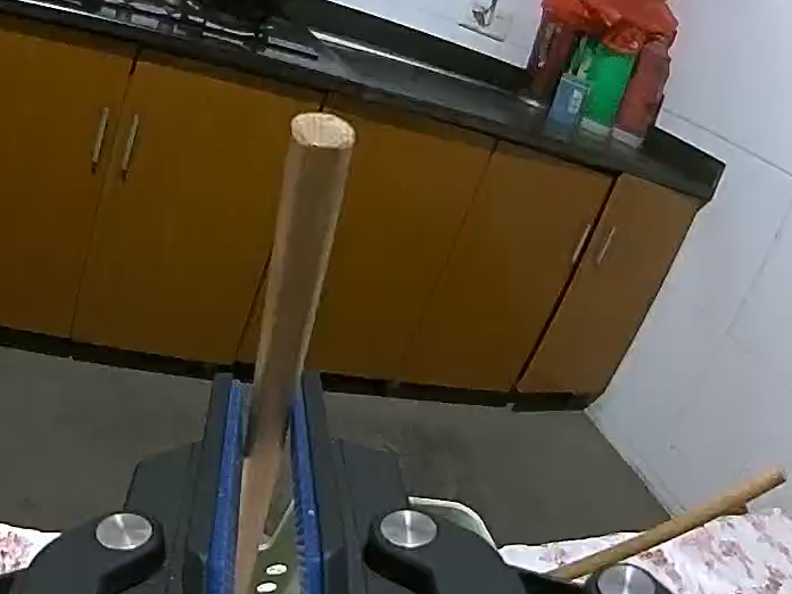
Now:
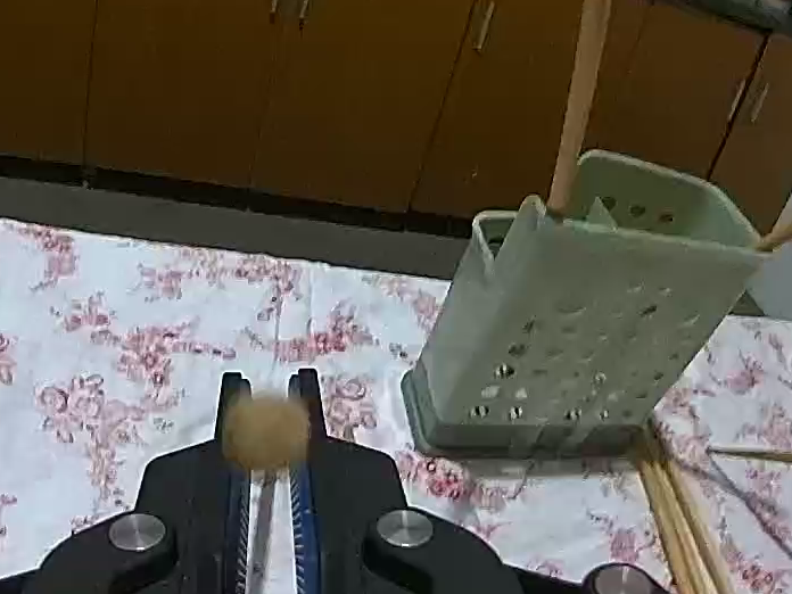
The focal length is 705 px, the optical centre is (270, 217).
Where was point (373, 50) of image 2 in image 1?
[198, 203]
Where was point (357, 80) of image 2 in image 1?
[181, 232]
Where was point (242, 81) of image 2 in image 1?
[63, 230]
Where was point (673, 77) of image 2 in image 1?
[513, 225]
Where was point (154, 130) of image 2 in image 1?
out of view
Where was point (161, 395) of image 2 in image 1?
out of view
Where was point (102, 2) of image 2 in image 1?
out of view
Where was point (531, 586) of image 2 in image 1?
on the gripper
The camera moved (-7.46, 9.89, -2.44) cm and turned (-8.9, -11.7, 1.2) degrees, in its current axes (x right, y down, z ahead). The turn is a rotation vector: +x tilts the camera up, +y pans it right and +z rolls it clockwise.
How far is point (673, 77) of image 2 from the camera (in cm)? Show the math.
In image 1: (513, 225)
Lens distortion: too large to triangulate
Depth ~ 146.4 cm
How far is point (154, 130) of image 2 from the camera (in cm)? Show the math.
In image 1: out of view, so can't triangulate
Depth ~ 151.4 cm
